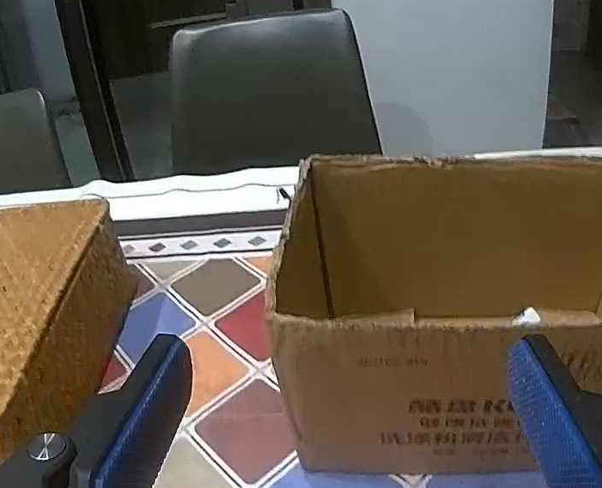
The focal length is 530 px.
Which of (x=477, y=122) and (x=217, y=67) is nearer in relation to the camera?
(x=217, y=67)

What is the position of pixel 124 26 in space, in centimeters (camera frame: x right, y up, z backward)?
(-120.3, 141.6, -316.5)

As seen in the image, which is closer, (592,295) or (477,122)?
(592,295)

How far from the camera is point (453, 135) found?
56.62 inches

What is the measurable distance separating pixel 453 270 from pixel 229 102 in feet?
2.370

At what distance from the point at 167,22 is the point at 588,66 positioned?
2.753m

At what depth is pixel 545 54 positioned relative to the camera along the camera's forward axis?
1.269 meters

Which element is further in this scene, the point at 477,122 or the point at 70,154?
the point at 70,154

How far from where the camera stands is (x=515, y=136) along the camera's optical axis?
4.693ft

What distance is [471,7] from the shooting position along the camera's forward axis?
1213mm

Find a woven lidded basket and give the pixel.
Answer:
(9, 325)

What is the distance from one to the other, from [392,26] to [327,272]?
1.054m

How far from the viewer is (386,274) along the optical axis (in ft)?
1.291

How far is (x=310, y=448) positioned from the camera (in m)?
0.301

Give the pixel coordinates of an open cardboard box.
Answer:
[494, 376]

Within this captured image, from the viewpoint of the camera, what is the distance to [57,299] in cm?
35.6

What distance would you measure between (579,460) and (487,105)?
1450mm

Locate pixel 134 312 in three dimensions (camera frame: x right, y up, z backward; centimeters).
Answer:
(-15.7, -6.6, -47.8)

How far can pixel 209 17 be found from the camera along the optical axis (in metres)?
3.123
